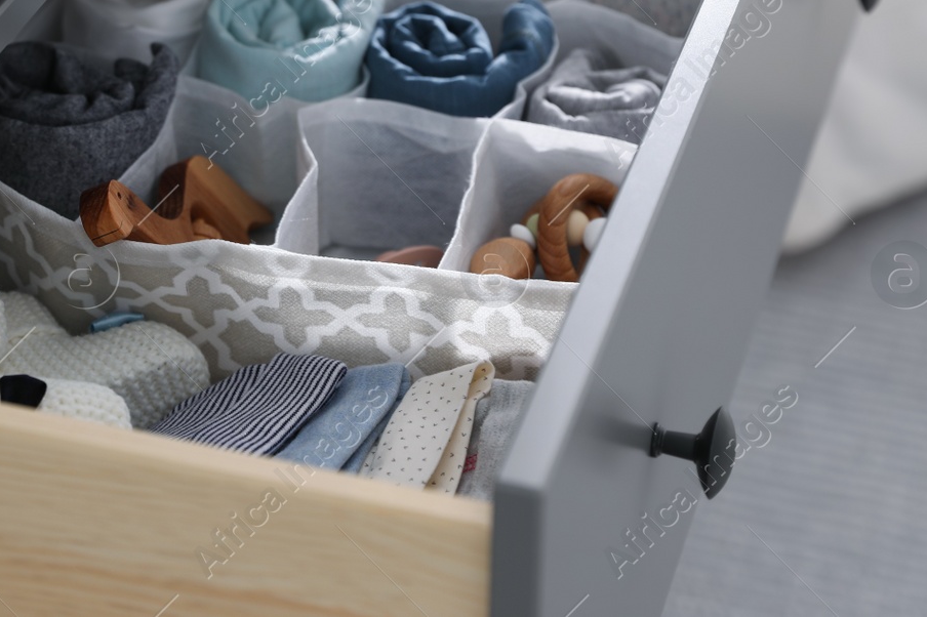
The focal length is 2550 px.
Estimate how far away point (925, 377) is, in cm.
170.8
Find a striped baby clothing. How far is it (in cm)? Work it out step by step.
Pixel: (256, 404)
Edges: (153, 430), (347, 371)
Span in pixels = √((347 − 153)² + (430 − 371)²) = 203 px
Real span ≈ 8.8 cm
Distance = focal length × real span ÷ span in pixels = 2550 × 8.8 ÷ 203 = 110.5 cm
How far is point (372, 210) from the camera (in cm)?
131.6
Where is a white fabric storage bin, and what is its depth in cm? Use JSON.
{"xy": [232, 286], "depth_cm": 114.0}
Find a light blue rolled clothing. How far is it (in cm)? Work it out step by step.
Pixel: (292, 35)
Edges: (197, 58), (380, 14)
Span in pixels = √((380 − 197)² + (58 − 14)²) = 188 px
Real span ≈ 10.0 cm
Distance = focal length × real span ÷ span in pixels = 2550 × 10.0 ÷ 188 = 135.6 cm
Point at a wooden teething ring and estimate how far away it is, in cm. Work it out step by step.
Pixel: (558, 220)
Edges: (545, 273), (590, 173)
Span in pixels = √((590 − 545)² + (273 − 173)²) = 110 px
Real span ≈ 5.4 cm
Distance = focal length × real span ÷ span in pixels = 2550 × 5.4 ÷ 110 = 125.2 cm
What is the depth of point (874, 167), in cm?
186.0
